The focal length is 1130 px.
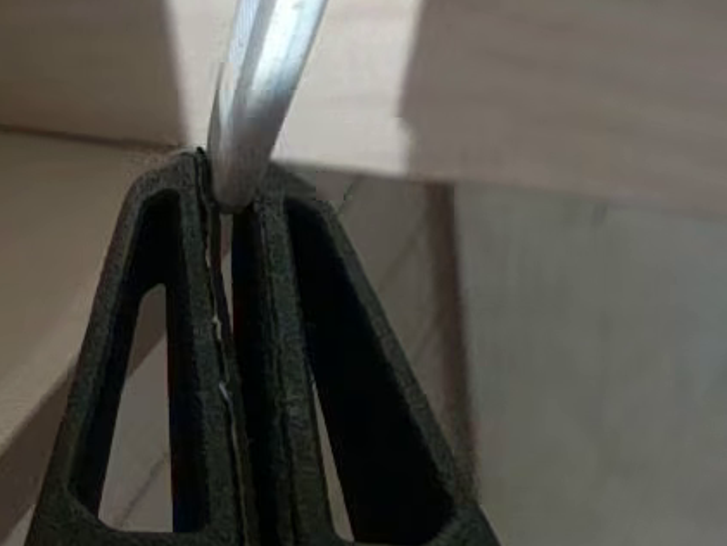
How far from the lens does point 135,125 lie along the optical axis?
0.932 feet

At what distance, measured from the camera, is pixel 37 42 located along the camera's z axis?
0.280 meters

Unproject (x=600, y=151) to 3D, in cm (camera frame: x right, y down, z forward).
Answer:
(4.7, -2.5, 24.7)

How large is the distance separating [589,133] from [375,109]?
0.046 m

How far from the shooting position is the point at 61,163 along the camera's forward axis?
11.21 inches

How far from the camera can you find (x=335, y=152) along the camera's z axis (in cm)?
26.9

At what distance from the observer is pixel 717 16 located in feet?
0.735

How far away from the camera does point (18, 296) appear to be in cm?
23.9

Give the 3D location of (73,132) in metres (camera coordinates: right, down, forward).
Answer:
(-0.078, -0.038, 0.293)

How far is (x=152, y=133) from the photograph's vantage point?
0.932ft

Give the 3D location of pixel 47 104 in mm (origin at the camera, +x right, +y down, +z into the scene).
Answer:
(-85, -45, 290)

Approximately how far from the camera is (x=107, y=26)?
0.270 metres

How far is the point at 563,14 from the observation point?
233 millimetres
